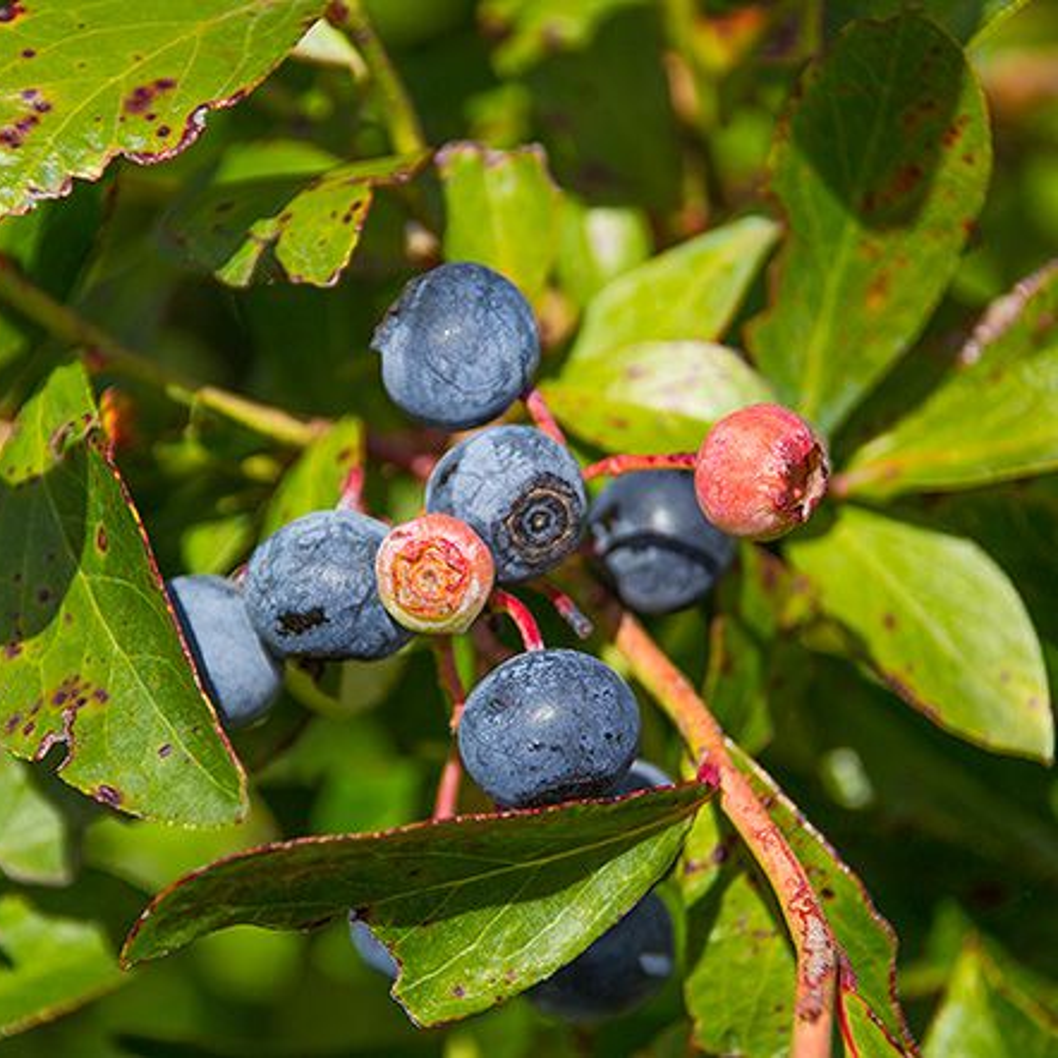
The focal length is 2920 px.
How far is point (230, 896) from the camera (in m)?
0.166
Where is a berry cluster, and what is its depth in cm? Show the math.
Position in the image: (491, 551)
Edges: (491, 271), (549, 1011)
Size in pixels = sqrt((549 - 491)**2 + (1011 - 271)**2) = 742 px
Real size ~ 4.6 cm
Distance = focal length * real size / size in pixels = 2920 * 4.6 / 742 = 18.1 cm
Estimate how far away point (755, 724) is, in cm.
21.0
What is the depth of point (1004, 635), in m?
0.207
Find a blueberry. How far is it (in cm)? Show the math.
Position in the image: (549, 728)
Edges: (460, 750), (637, 709)
Size in pixels = sqrt((637 - 460)**2 + (750 - 709)**2) = 182 px
Real size ~ 1.1 cm
Distance = focal length * real size / size in pixels = 2920 * 1.1 / 182 = 17.6 cm
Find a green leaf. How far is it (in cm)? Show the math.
Position in the image: (448, 891)
Edges: (132, 929), (673, 858)
Size in pixels = sqrt((673 - 132)**2 + (929 - 858)**2) = 546 px
Real size ~ 3.2 cm
Distance = focal length * real size / size in pixels = 2920 * 3.2 / 546 = 17.1 cm
